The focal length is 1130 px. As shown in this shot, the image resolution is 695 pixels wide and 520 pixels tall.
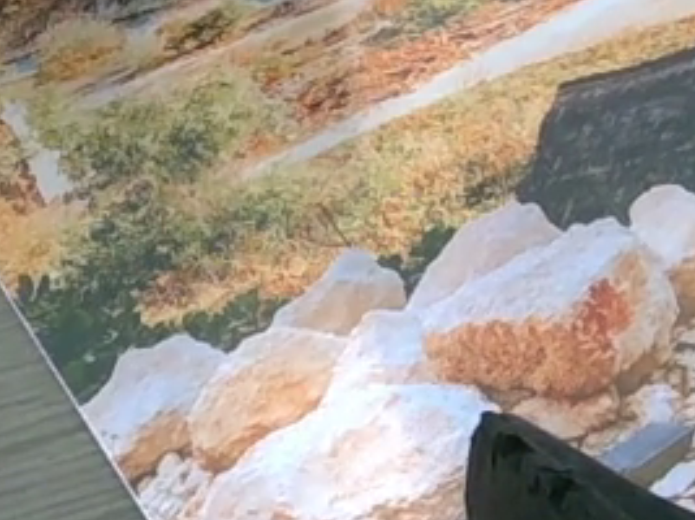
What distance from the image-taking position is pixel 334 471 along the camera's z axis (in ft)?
0.741

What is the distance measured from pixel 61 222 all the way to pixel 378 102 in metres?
0.054

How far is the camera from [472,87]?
181 mm

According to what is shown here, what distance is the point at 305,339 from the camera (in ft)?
0.668

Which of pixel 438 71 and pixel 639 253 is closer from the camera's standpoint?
pixel 438 71

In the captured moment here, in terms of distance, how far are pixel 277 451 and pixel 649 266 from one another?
7.7cm

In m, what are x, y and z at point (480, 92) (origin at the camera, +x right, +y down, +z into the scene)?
(0.020, -0.026, 0.181)

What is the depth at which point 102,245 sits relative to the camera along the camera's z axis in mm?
182

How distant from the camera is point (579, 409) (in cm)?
23.0

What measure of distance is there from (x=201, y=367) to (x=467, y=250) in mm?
51

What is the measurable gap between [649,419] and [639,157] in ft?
0.214

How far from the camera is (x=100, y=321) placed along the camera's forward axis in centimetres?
19.0

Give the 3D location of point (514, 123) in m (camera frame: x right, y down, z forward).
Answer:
(0.026, -0.022, 0.186)

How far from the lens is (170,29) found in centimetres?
16.3

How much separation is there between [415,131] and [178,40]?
0.137 ft

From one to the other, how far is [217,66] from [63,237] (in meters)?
0.038

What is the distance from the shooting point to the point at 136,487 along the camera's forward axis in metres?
0.215

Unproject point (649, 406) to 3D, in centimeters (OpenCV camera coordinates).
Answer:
(5.9, 3.0, 23.4)

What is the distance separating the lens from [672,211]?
8.03 inches
